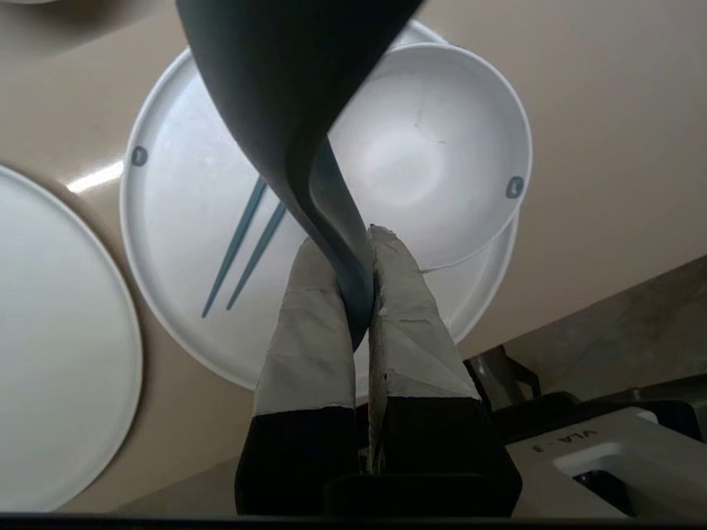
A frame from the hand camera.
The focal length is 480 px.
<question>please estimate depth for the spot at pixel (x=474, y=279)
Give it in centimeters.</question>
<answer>30.2cm from the camera.</answer>
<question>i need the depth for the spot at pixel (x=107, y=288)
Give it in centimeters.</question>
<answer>Looks like 27.3cm.</answer>
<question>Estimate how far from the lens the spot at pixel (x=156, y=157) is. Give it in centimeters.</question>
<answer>Approximately 26.5cm.</answer>
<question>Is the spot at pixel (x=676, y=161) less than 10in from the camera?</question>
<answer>no</answer>
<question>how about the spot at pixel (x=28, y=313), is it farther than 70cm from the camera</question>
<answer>no</answer>
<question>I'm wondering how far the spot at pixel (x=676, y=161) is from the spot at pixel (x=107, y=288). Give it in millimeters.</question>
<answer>approx 371mm</answer>
